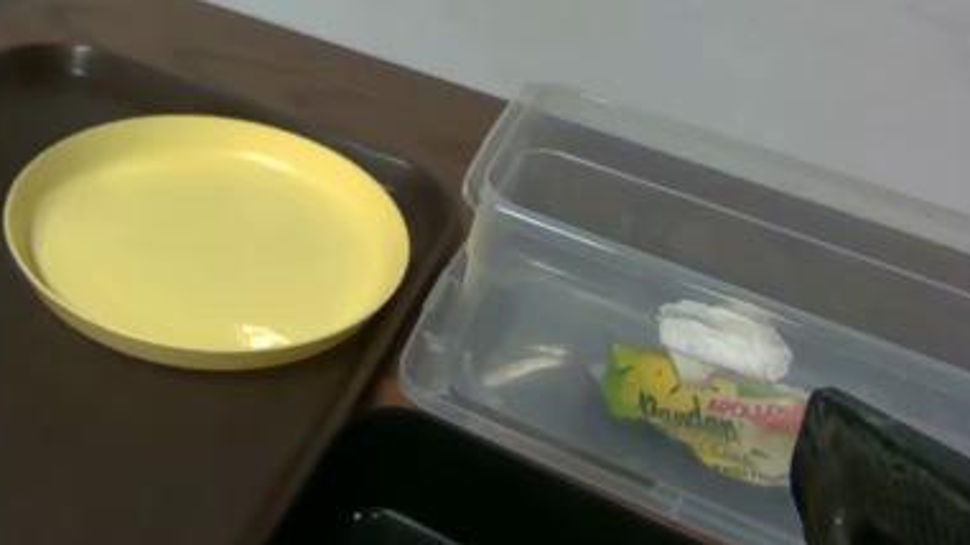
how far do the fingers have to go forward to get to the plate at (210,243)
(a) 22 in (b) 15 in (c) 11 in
(c) 11 in

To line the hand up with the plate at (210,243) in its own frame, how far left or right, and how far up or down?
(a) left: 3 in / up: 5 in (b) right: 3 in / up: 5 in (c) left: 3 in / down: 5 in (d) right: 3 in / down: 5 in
(c) left: 3 in / down: 5 in

